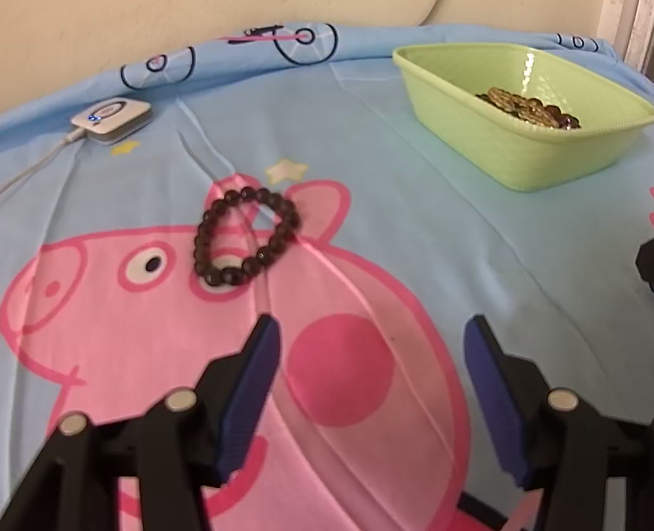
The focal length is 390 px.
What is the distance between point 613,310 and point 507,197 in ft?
0.316

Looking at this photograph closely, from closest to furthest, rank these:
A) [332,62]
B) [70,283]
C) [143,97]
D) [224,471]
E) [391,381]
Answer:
[224,471] < [391,381] < [70,283] < [143,97] < [332,62]

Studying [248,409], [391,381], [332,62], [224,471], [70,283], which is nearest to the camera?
[224,471]

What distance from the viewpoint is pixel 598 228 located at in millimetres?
193

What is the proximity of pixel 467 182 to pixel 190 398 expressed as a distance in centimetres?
20.5

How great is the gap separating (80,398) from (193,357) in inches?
2.26

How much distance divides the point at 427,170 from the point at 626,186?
0.155 metres

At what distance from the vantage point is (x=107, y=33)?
311 millimetres

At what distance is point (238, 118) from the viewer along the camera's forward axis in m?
0.301

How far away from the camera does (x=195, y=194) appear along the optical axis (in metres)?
0.230

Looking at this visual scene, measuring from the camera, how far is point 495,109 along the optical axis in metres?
0.184

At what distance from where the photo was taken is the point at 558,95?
0.290 meters

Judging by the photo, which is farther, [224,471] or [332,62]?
[332,62]

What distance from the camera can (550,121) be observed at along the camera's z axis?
24.9cm

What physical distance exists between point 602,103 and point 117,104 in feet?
1.474

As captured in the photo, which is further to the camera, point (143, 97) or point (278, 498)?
point (143, 97)

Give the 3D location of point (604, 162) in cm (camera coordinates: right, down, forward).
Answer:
(19.7, -7.1, 22.2)

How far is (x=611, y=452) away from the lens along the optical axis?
59 millimetres

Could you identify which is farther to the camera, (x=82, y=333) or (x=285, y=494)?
(x=82, y=333)

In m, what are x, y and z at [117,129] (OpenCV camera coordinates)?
(-0.186, -0.113, 0.292)

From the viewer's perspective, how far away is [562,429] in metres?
0.065

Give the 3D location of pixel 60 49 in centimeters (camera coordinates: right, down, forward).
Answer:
(-29.5, -21.9, 29.9)

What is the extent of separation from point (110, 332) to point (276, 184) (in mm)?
129
